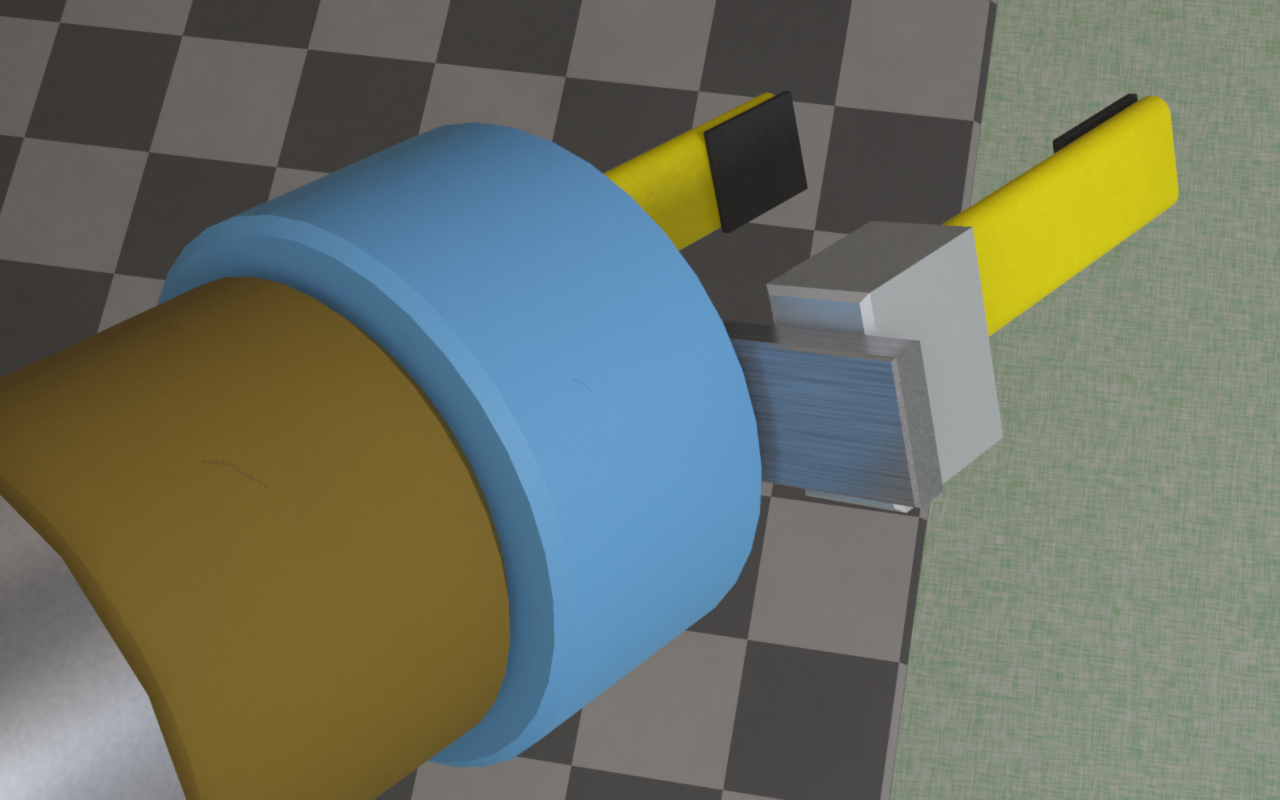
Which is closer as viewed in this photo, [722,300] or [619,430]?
[619,430]

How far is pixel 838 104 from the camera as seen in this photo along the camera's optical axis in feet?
2.169

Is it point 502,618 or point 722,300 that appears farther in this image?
point 722,300

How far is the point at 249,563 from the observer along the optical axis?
8.29 inches

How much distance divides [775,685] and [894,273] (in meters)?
0.359

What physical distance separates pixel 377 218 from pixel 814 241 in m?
0.415

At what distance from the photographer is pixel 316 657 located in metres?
0.214

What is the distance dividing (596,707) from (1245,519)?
3.295 ft

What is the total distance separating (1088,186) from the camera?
0.996 feet

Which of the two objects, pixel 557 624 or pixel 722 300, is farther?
pixel 722 300

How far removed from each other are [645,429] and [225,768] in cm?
6.4

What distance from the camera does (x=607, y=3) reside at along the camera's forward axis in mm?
683

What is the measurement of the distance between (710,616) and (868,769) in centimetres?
6.4

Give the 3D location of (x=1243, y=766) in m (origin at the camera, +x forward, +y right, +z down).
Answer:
(1.432, 0.424, 0.257)

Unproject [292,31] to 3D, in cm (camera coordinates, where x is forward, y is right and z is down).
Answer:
(69.2, -11.8, -12.5)

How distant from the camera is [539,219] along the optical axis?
246 millimetres

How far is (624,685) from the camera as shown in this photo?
0.601 m

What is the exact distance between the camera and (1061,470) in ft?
4.991

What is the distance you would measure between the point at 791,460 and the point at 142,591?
0.088 m

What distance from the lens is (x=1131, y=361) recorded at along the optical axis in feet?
5.071

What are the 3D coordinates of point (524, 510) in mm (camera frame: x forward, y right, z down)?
(231, -13, 13)
